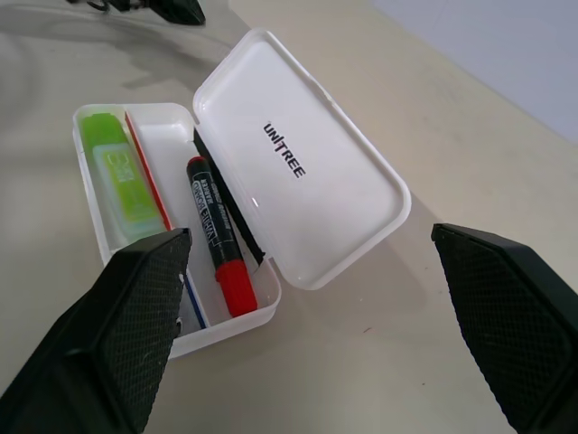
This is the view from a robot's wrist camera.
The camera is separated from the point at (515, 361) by 7 cm.
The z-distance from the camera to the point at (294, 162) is 23 cm.
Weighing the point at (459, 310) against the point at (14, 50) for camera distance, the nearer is the point at (459, 310).
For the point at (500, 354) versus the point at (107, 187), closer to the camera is the point at (500, 354).
